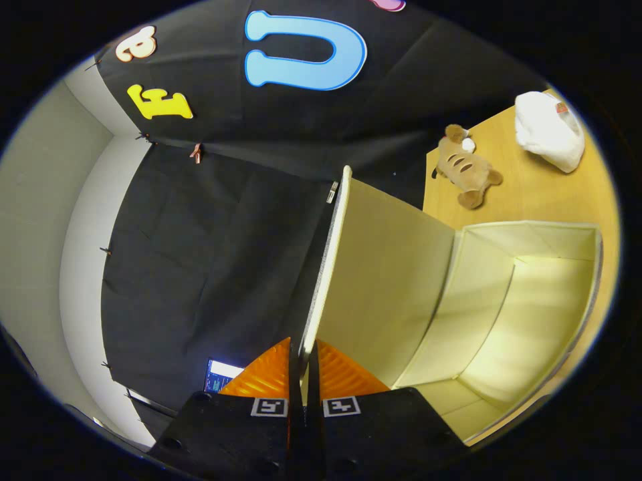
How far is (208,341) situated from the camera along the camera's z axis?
3.000 feet

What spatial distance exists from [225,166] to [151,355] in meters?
1.378

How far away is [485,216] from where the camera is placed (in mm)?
371

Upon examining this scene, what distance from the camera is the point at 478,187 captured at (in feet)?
1.172

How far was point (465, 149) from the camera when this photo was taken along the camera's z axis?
1.325 feet

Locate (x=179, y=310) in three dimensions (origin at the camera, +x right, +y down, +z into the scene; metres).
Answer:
(-0.740, 0.419, 0.926)

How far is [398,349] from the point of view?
0.658 feet

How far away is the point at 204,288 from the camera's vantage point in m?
0.944

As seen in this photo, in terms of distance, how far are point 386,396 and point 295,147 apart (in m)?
1.002

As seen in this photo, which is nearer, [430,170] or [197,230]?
[430,170]

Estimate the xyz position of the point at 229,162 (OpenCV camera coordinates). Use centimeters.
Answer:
(-47.5, -48.2, 101.7)

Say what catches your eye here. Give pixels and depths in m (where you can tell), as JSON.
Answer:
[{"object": "cream fabric storage box", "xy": [527, 314]}, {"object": "small lit screen", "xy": [221, 375], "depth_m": 0.753}, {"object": "brown plush toy", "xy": [467, 170], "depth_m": 0.375}, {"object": "grey wall panel", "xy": [38, 220]}, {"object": "wooden table", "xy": [540, 194]}]

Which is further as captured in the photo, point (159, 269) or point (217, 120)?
point (159, 269)

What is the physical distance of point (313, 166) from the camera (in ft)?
3.233

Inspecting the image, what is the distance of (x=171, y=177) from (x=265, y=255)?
792mm

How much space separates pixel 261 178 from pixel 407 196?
2.318 feet

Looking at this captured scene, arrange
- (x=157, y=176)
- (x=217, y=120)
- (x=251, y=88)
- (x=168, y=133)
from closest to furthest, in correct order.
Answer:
(x=251, y=88) < (x=217, y=120) < (x=168, y=133) < (x=157, y=176)

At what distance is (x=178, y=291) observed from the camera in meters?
0.940
